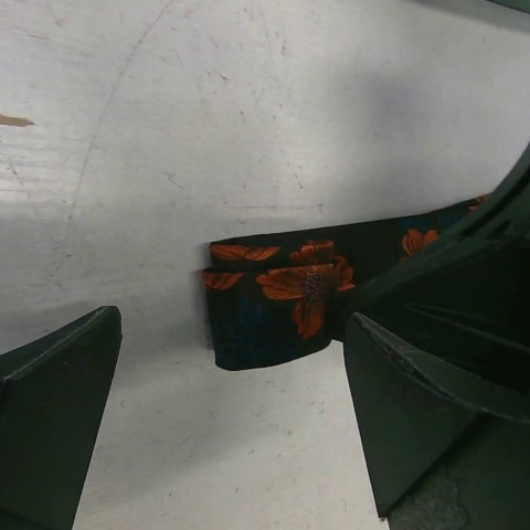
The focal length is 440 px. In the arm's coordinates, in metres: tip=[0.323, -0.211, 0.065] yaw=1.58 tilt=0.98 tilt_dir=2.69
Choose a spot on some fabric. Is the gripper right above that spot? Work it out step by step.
Fabric: pixel (275, 286)
Where the gripper would land: (172, 303)
Error right in the image ~ 0.033 m
Error up in the image ~ 0.009 m
Image right, in the arm's axes = (cos(yaw), sin(yaw)) = (cos(1.58), sin(1.58)) = (-0.009, 1.000)
Image up, in the arm's axes = (-sin(yaw), cos(yaw)) = (-1.000, -0.009)
Move = error right * image right + error up * image up = 0.033 * (-0.009, 1.000) + 0.009 * (-1.000, -0.009) = (-0.009, 0.033) m
Target = tip + move = (0.323, -0.211) + (-0.009, 0.033) = (0.314, -0.178) m
Length of the move = sqrt((-0.009)**2 + 0.033**2) = 0.034 m
Lined up (within 0.02 m)? 0.034 >= 0.02, so no
